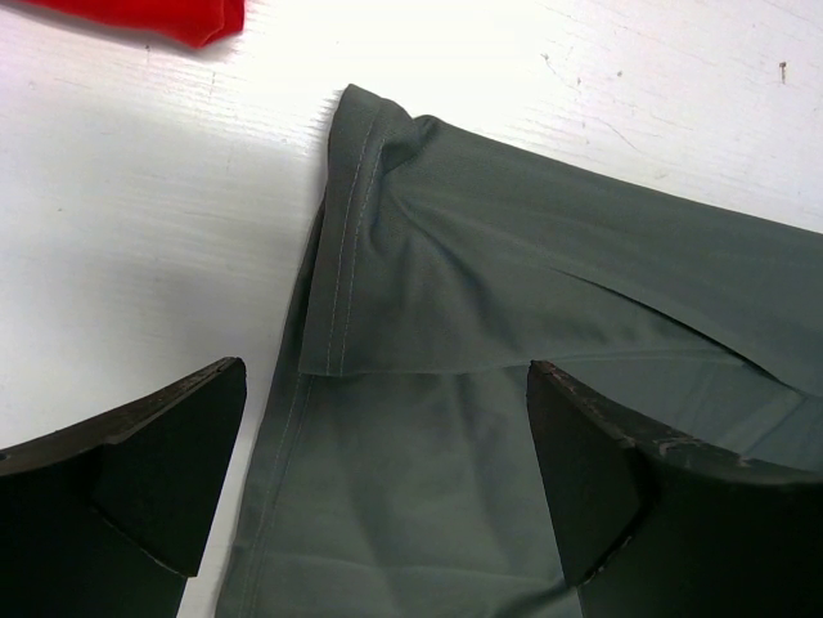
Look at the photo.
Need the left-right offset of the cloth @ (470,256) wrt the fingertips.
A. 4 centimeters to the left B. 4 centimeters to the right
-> B.
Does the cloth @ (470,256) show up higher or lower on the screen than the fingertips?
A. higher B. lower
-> A.
